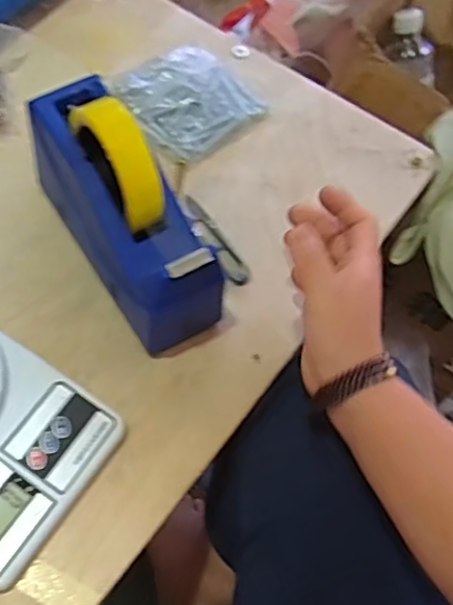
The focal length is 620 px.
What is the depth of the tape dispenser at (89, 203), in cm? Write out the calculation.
Edges: (47, 92), (200, 333)
Actual span: about 22.0 cm
Span in pixels = sqrt((200 - 47)^2 + (333 - 92)^2) = 285 px
Depth = focal length * actual span / span in pixels = 620 * 22.0 / 285 = 47.9 cm
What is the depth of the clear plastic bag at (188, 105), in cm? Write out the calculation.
Edges: (145, 62), (216, 150)
Actual span: about 10.8 cm
Span in pixels = sqrt((216 - 145)^2 + (150 - 62)^2) = 113 px
Depth = focal length * actual span / span in pixels = 620 * 10.8 / 113 = 59.3 cm
